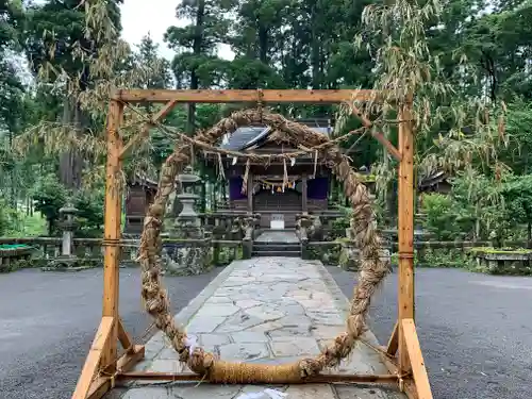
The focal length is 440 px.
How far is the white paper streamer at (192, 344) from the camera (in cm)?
380.4
